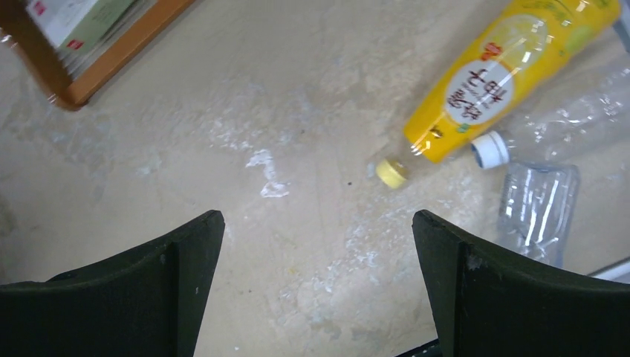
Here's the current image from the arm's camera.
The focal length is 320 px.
Prompt: With the camera at the origin and axes x right, y down, z forward, what are the coordinates of the yellow bottle in meters?
Response: (0.164, -0.112, 0.232)

